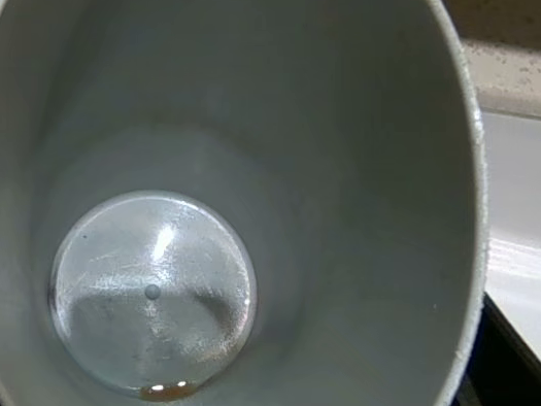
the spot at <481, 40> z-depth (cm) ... 36
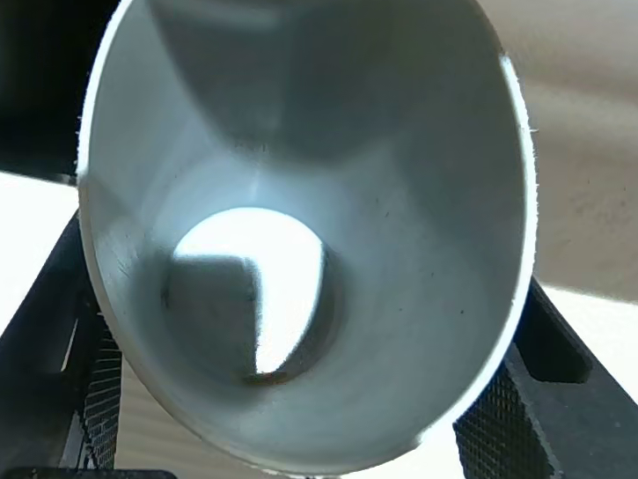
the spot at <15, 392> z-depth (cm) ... 7
